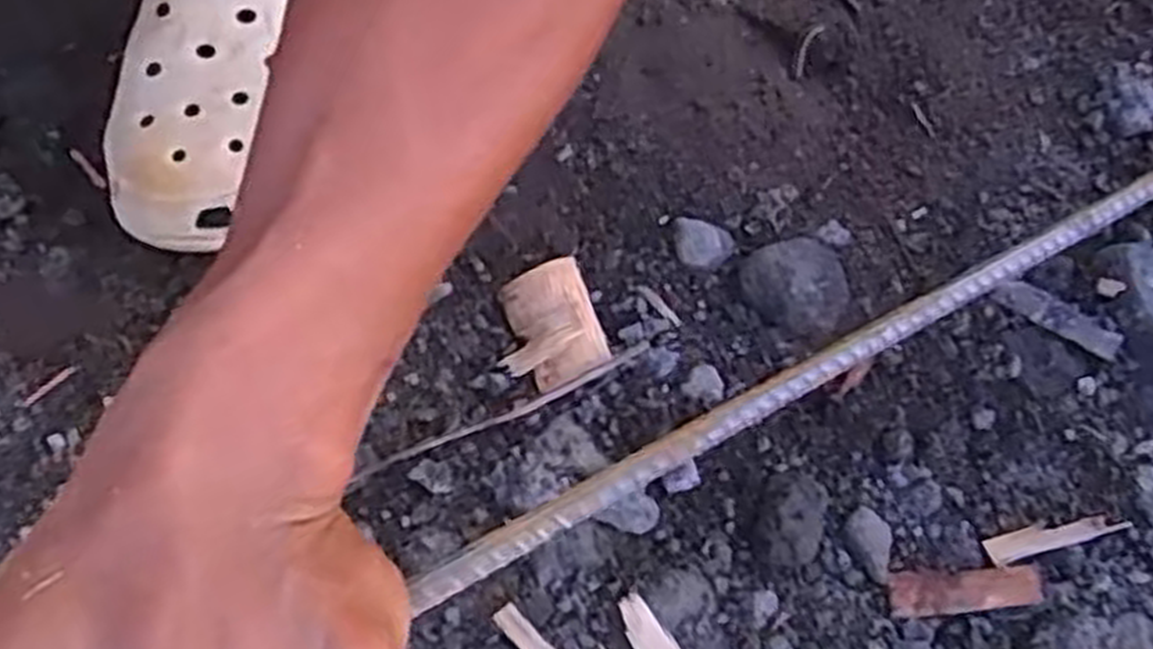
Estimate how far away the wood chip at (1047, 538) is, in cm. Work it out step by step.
Edge pixels: (989, 561), (1128, 521)
Actual span ≈ 5.5 cm
Span in the image = √((1128 − 989)² + (561 − 521)²) = 145 px
Focal length ≈ 1030 px
Distance = focal length × actual span ÷ span in the image = 1030 × 5.5 ÷ 145 = 39.1 cm
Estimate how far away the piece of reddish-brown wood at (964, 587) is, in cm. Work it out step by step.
Edge pixels: (888, 595), (1042, 586)
Actual span ≈ 5.8 cm
Span in the image = √((1042 − 888)² + (595 − 586)²) = 154 px
Distance = focal length × actual span ÷ span in the image = 1030 × 5.8 ÷ 154 = 38.8 cm
